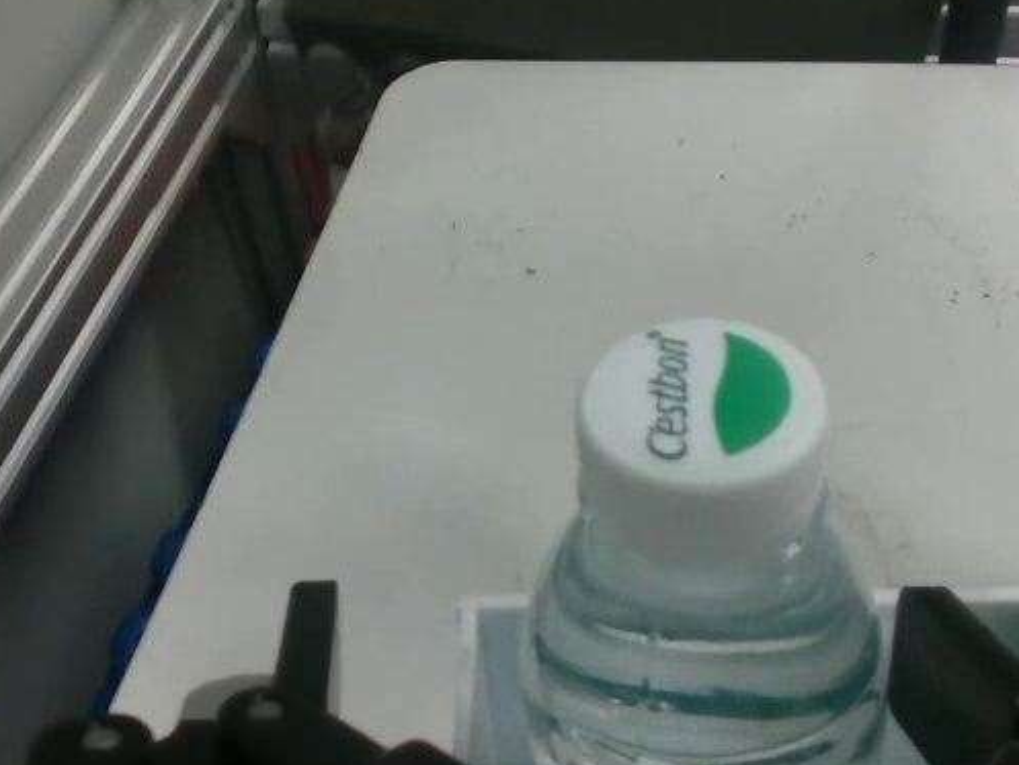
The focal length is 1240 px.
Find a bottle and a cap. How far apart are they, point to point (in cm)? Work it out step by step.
Bottle: at (700, 659), depth: about 19.5 cm
Cap: at (704, 409), depth: about 18.3 cm
Difference across the image: about 3.9 cm
Depth difference = 19.5 - 18.3 = 1.2 cm
Total distance = sqrt(difference across the image^2 + depth difference^2) = sqrt(3.9^2 + 1.2^2) = 4.1 cm
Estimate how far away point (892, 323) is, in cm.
42.5
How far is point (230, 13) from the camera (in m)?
0.745
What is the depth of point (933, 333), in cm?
41.9
